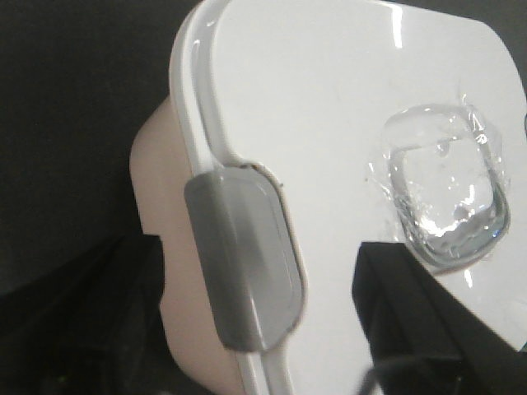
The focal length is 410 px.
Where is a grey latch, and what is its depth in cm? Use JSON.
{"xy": [249, 267], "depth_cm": 15.0}
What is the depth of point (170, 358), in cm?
27.4
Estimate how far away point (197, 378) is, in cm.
22.7
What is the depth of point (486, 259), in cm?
24.0
